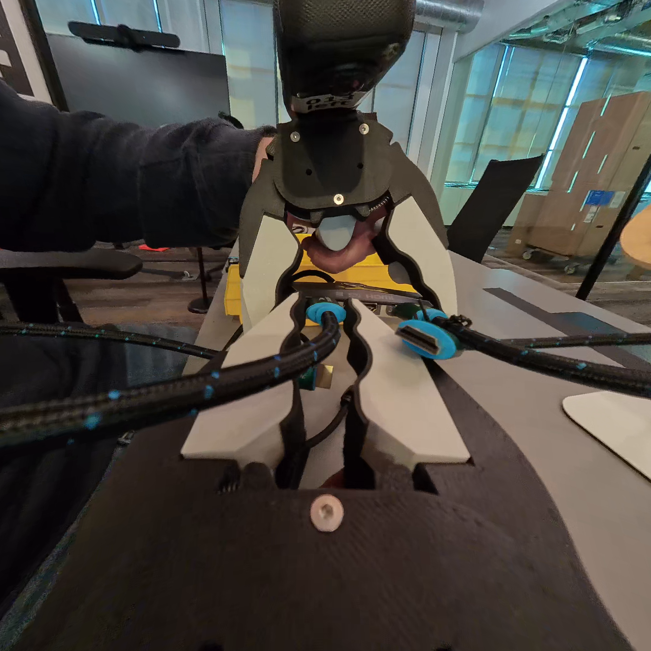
which farther pixel <401, 308> vs pixel <559, 48>: pixel <559, 48>
camera-to-pixel <539, 411> distance: 29.3 cm
larger camera distance pixel <462, 67> or pixel <92, 505>: pixel <462, 67>
pixel <213, 505> camera depth: 5.0 cm
straight-line distance pixel <559, 48> to pixel <213, 505>: 687.7 cm
